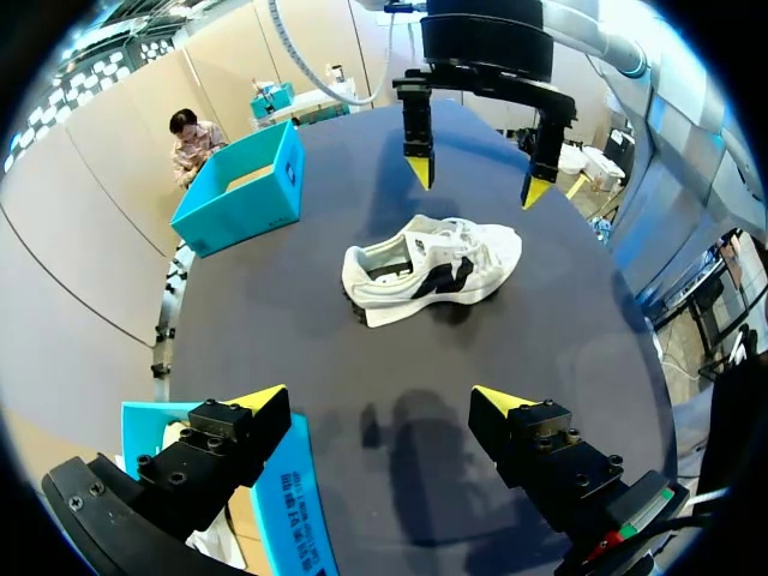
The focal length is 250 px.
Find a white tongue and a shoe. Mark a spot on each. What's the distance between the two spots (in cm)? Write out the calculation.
White tongue: at (420, 243), depth ≈ 31.7 cm
Shoe: at (457, 261), depth ≈ 32.5 cm
Gap across the image ≈ 5.6 cm
Depth gap = 32.5 - 31.7 = 0.8 cm
Straight-line distance = √(gap across the image² + depth gap²) = √(5.6² + 0.8²) = 5.7 cm
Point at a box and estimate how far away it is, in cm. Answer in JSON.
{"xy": [279, 99], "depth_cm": 133.2}
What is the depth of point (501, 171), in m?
0.537
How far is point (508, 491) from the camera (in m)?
0.228
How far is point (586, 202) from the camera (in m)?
1.483
